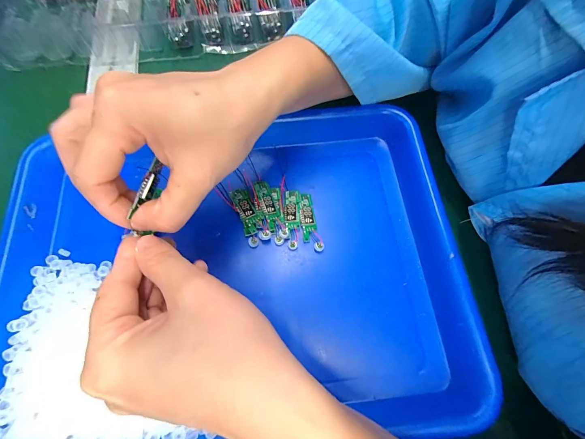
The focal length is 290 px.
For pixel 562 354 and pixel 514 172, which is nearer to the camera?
pixel 562 354

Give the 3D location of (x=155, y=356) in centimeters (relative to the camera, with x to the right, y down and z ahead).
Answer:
(-5.3, 5.3, 11.4)

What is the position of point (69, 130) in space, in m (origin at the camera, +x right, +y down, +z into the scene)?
(-0.121, -0.048, 0.159)

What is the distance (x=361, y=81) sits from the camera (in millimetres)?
225

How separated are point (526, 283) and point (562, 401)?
0.063 meters

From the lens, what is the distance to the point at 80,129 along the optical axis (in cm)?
16.0

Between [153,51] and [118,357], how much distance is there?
318 mm

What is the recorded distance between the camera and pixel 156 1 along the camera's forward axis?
0.348 m

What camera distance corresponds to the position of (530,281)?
17.6 centimetres

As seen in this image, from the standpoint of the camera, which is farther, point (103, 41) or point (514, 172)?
point (103, 41)

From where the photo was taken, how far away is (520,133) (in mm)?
174

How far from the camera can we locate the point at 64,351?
0.200 metres

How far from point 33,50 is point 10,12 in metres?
0.063

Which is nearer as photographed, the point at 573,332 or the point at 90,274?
the point at 573,332

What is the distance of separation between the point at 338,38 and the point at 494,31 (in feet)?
0.323

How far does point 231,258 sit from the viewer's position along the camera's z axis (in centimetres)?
24.9

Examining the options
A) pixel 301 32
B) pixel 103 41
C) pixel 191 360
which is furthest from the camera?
pixel 103 41

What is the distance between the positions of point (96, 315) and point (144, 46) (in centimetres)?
30.3

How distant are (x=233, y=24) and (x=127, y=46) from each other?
11.5 cm

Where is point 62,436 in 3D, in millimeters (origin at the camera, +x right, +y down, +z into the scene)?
(-140, 132, 178)

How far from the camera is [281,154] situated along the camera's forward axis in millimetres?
271

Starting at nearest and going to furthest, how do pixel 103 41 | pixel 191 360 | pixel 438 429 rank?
pixel 191 360 → pixel 438 429 → pixel 103 41

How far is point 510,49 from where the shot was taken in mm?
171
